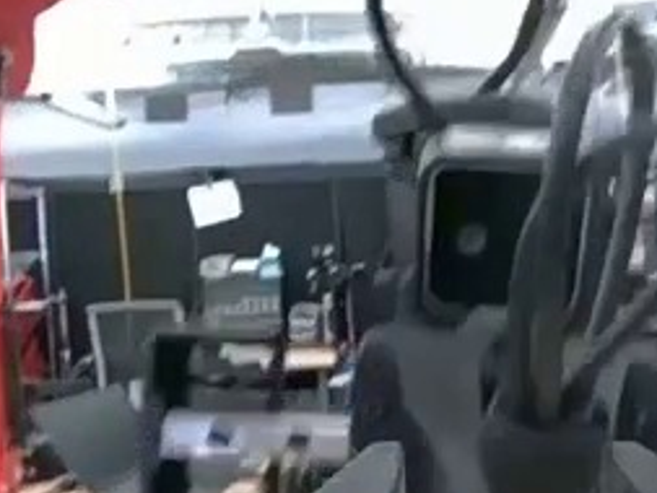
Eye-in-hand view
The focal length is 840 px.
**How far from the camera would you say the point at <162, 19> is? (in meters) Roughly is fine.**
Approximately 4.9 metres.

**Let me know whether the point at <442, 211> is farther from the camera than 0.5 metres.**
No.

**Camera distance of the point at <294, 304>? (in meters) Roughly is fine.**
Approximately 4.9 metres.

